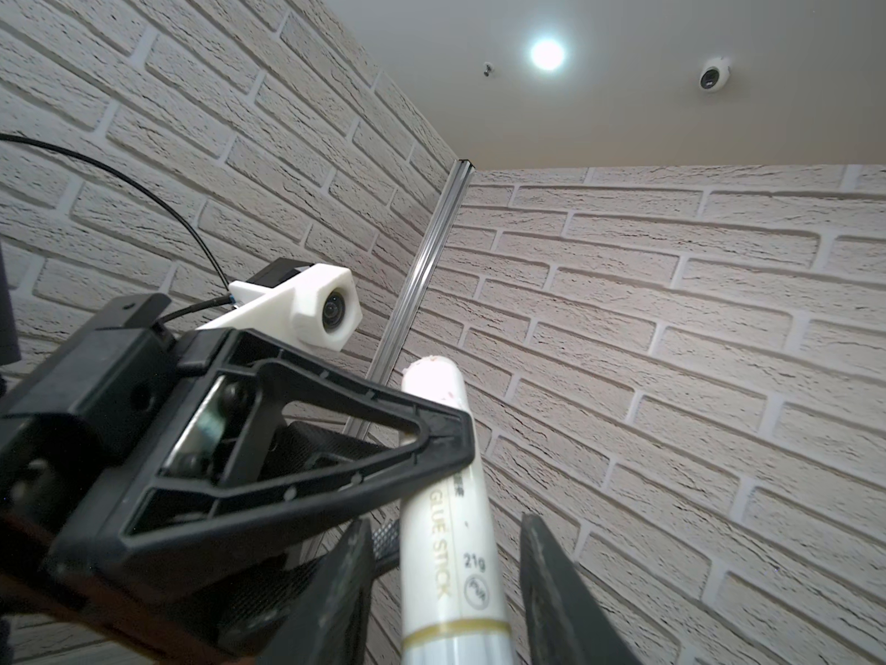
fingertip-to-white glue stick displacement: right: 1 millimeter, down: 1 millimeter, back: 15 millimeters
